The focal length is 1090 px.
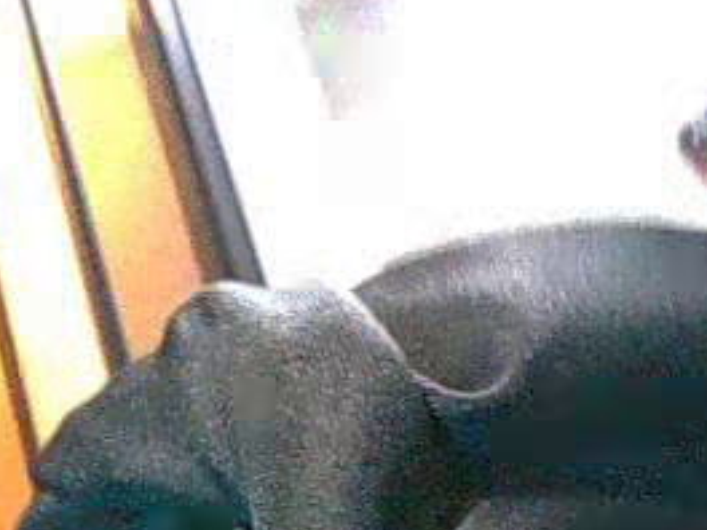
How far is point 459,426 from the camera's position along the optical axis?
84 mm

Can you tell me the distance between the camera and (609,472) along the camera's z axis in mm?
85

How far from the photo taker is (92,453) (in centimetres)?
9.9

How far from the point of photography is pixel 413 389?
8.4 cm

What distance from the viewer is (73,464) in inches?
3.94

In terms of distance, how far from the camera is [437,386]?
87 millimetres

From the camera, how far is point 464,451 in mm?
83

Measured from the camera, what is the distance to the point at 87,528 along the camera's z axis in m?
0.099

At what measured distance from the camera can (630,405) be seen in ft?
0.287
